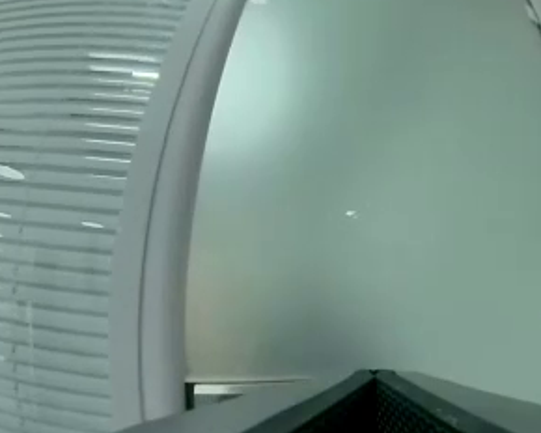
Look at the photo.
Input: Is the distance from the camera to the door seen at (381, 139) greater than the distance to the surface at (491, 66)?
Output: No.
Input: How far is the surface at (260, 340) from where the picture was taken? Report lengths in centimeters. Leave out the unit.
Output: 33.0
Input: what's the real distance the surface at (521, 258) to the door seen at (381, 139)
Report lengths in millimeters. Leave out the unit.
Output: 343
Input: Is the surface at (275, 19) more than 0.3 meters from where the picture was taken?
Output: Yes.
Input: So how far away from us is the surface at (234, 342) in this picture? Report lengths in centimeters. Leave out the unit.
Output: 32.8
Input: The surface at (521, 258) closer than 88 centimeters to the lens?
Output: Yes.
